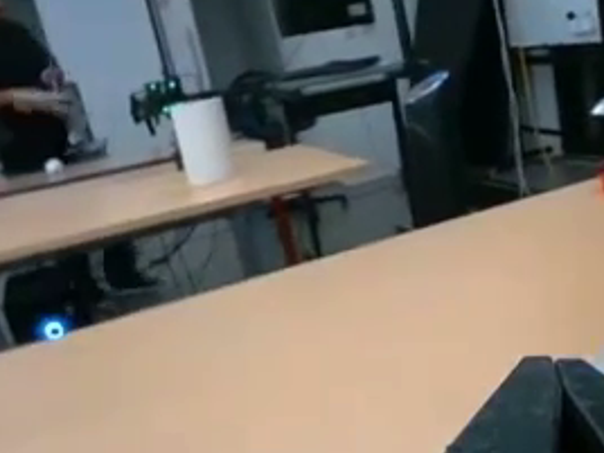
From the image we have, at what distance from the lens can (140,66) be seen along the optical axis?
12.763 feet

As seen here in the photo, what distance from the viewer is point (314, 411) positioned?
2.390ft

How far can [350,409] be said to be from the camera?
0.715m

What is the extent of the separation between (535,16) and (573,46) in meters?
0.290

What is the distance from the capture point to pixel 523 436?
0.072m

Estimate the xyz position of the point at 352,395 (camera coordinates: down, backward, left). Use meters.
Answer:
(0.171, -0.741, -0.053)

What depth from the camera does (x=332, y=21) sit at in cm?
300.5

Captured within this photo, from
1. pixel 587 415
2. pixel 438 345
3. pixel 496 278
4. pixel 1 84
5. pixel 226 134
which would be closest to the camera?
pixel 587 415

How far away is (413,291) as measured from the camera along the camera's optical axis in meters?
0.994

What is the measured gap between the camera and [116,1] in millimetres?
3811

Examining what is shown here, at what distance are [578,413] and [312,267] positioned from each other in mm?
1134

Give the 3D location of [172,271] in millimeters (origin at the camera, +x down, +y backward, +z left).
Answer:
(202, -3386, 538)

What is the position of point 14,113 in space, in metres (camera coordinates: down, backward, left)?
(-0.454, -3.343, 1.135)

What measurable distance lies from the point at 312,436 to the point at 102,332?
1.727 feet

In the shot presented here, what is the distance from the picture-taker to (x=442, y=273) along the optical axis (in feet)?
3.410

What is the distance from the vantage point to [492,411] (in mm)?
78

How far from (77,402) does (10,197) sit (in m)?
2.091

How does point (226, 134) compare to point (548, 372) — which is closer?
point (548, 372)

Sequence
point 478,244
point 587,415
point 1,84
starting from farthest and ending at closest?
point 1,84 → point 478,244 → point 587,415

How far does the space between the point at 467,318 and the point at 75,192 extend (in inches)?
80.47

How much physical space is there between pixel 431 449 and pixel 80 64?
358.7 centimetres

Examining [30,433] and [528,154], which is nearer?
[30,433]
